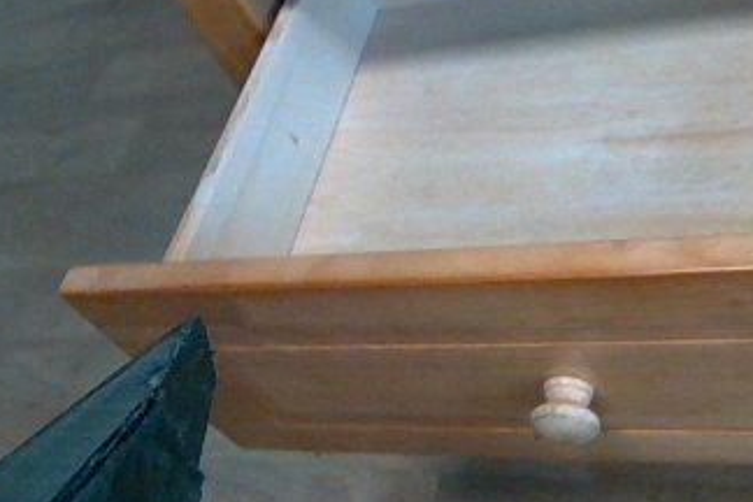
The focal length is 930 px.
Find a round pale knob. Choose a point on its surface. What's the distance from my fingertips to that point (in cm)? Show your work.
Where the fingertips would meet: pixel (571, 340), depth ~ 10.0 cm
Round pale knob: pixel (568, 421), depth ~ 31.9 cm
Forward = object depth - fingertip depth = 31.9 - 10.0 = 21.9 cm
Right of the fingertips ~ 1.6 cm
Down from the fingertips ~ 7.8 cm
Total distance = sqrt(forward**2 + right**2 + down**2) = sqrt(21.9**2 + 1.6**2 + 7.8**2) = 23.3 cm
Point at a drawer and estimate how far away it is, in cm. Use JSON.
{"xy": [716, 156], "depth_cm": 43.2}
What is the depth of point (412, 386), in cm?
36.0
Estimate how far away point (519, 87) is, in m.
0.505
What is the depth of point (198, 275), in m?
0.335
